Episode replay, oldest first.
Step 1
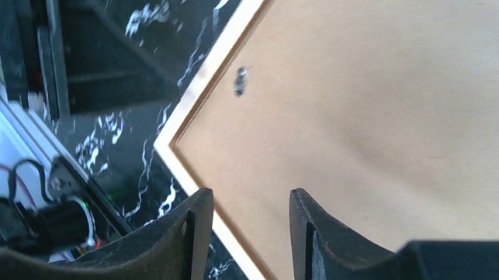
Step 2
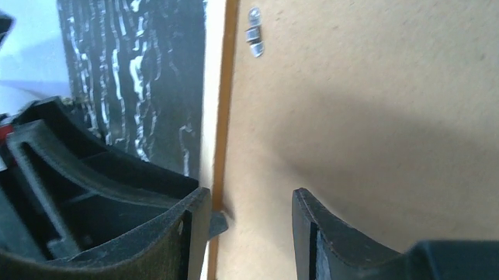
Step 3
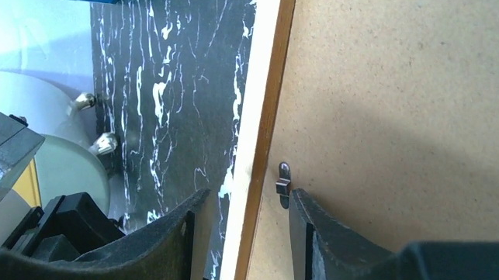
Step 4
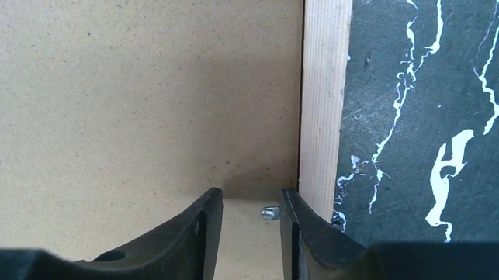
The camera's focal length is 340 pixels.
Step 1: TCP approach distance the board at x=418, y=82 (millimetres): 79
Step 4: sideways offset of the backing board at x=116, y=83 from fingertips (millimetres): 52 to the left
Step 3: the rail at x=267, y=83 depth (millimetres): 158
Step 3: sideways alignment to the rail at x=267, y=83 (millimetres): 9 to the right
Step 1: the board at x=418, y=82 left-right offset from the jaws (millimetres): 100 to the right
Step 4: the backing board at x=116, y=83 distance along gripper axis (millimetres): 26
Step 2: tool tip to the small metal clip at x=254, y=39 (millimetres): 78
